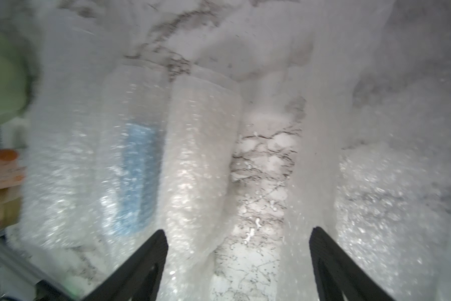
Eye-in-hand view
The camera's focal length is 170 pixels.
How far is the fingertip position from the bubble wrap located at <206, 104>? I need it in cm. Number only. 10.0
